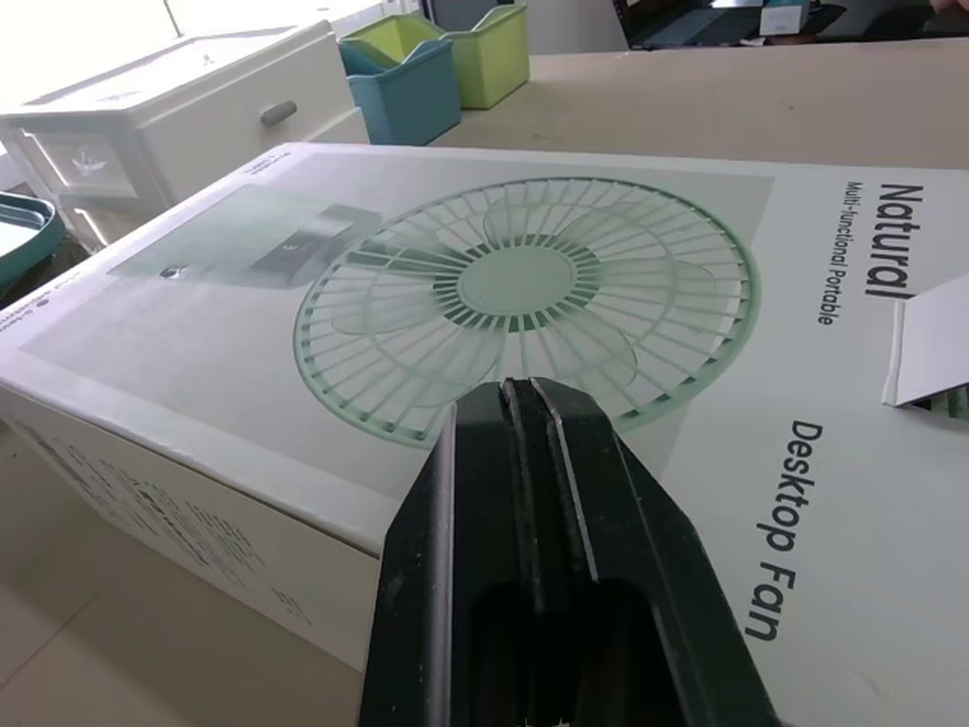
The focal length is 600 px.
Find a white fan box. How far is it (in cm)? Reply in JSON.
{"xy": [106, 144], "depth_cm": 31.8}
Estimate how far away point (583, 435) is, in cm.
7.9
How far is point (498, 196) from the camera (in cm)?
18.2
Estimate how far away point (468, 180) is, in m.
0.194
